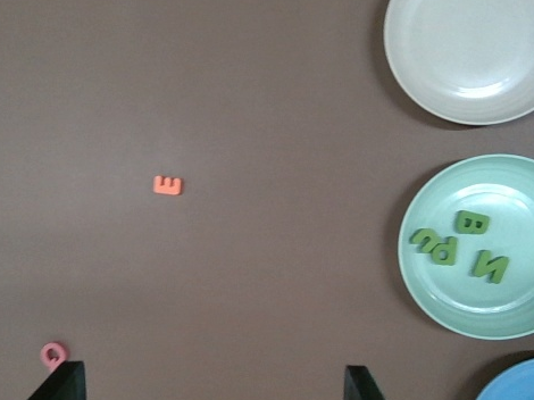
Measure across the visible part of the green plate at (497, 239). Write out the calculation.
True size ≈ 19.8 cm
Edges: (497, 155), (497, 339)
Size in pixels = 339 - 155 = 184 px
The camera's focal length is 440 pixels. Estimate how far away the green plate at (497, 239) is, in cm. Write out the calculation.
Distance = focal length · true size / size in pixels = 440 · 19.8 / 184 = 47.3 cm
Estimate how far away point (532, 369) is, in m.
0.48
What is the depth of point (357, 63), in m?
0.49
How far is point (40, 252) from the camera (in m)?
0.57
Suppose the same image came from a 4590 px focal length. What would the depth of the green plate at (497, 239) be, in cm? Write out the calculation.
Distance = focal length · true size / size in pixels = 4590 · 19.8 / 184 = 493.9 cm
